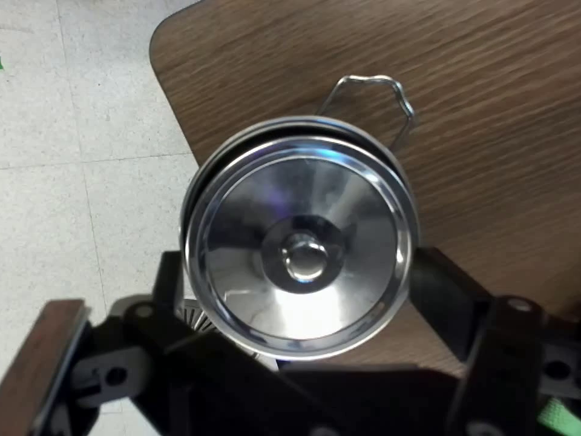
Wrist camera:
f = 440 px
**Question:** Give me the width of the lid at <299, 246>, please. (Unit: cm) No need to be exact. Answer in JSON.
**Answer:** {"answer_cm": 8}

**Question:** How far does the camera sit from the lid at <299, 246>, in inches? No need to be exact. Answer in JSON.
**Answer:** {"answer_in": 6}

